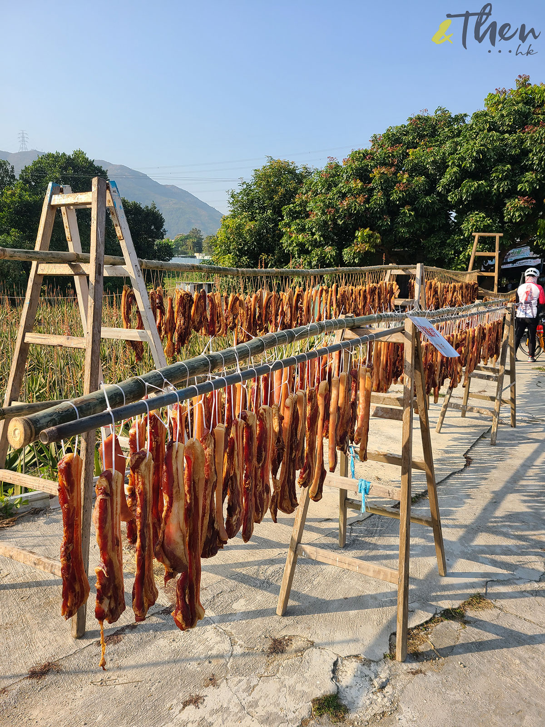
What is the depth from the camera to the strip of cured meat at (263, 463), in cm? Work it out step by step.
Edges: (264, 404), (262, 518)
Real size across the view ≈ 37.7 cm
Size in the image = √((264 − 262)² + (518 − 404)²) = 114 px
Focal length ≈ 480 px
Distance from the camera = focal length × real size / size in the image = 480 × 37.7 / 114 = 158.7 cm
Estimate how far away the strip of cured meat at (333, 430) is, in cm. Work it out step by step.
Edges: (335, 376), (332, 472)
Real size across the view ≈ 39.5 cm
Size in the image = √((335 − 332)² + (472 − 376)²) = 96 px
Distance from the camera = focal length × real size / size in the image = 480 × 39.5 / 96 = 197.5 cm
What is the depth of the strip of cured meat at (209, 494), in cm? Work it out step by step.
Edges: (212, 433), (212, 556)
Real size across the view ≈ 34.8 cm
Size in the image = 556 − 433 = 123 px
Distance from the camera = focal length × real size / size in the image = 480 × 34.8 / 123 = 135.8 cm
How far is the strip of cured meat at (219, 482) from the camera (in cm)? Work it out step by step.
Edges: (219, 424), (222, 548)
Real size across the view ≈ 35.8 cm
Size in the image = √((222 − 219)² + (548 − 424)²) = 124 px
Distance from the camera = focal length × real size / size in the image = 480 × 35.8 / 124 = 138.6 cm
